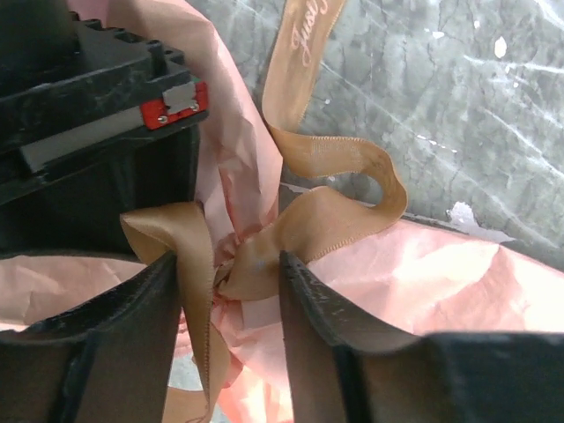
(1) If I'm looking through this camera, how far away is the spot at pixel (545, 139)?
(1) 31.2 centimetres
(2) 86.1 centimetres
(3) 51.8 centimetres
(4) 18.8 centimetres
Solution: 4
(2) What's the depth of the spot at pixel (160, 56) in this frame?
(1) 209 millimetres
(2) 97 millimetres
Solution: 2
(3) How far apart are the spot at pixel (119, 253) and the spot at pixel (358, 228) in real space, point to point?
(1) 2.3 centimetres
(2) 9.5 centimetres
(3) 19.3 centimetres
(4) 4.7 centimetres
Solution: 2
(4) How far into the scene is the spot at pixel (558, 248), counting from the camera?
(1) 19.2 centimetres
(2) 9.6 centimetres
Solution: 1
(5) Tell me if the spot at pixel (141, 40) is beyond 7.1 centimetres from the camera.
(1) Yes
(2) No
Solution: 1
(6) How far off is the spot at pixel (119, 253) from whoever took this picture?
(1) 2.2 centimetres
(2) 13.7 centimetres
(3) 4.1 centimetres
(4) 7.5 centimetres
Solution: 2
